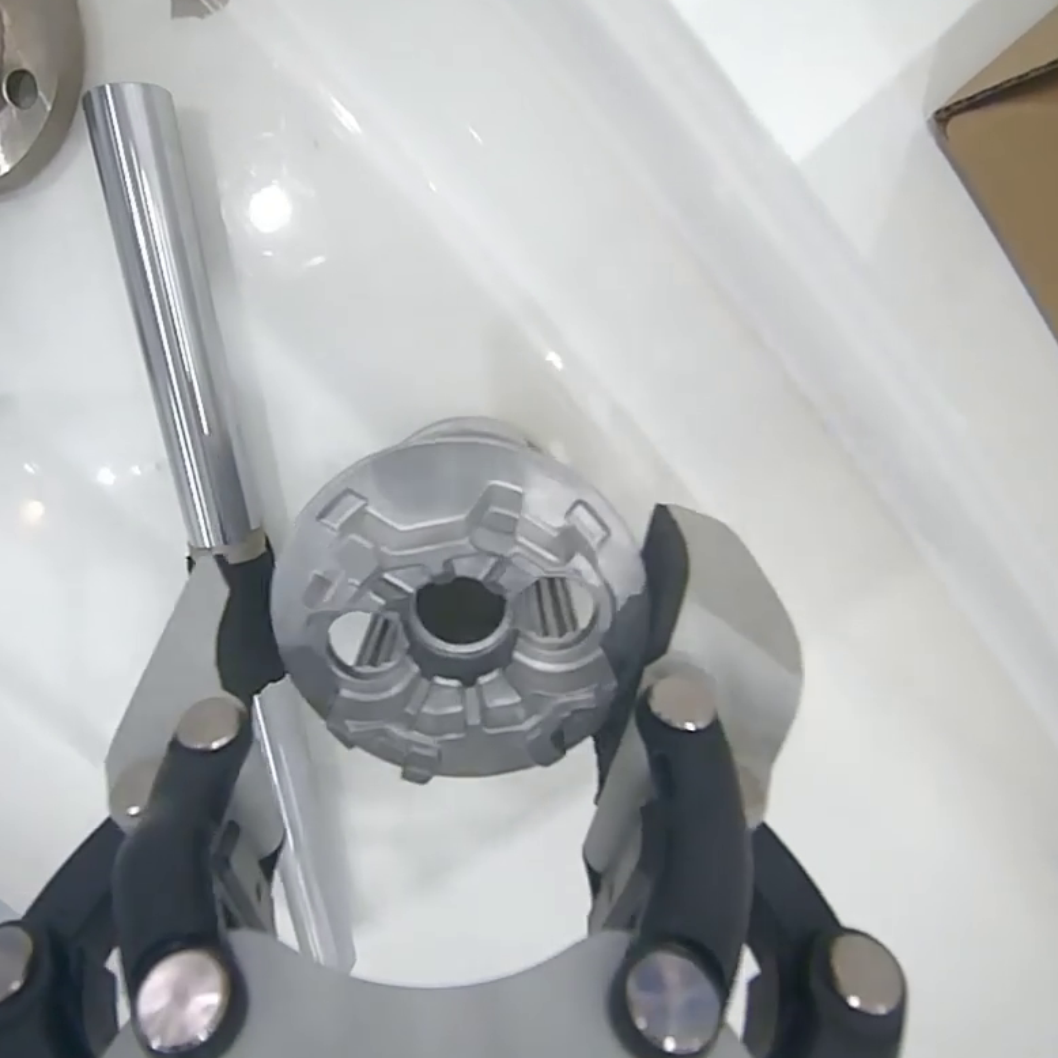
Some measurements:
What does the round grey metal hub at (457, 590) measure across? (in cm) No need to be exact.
6
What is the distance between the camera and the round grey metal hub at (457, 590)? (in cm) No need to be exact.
11
